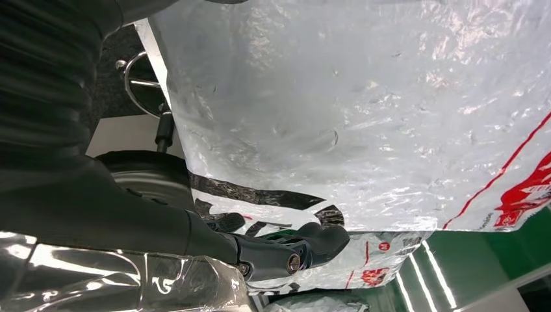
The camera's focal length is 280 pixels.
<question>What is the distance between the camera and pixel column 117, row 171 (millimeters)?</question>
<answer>Maybe 603 mm.</answer>
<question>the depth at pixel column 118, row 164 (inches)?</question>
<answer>I'd estimate 23.7 in.</answer>
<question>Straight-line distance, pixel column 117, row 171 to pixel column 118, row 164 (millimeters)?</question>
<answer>It's about 14 mm.</answer>
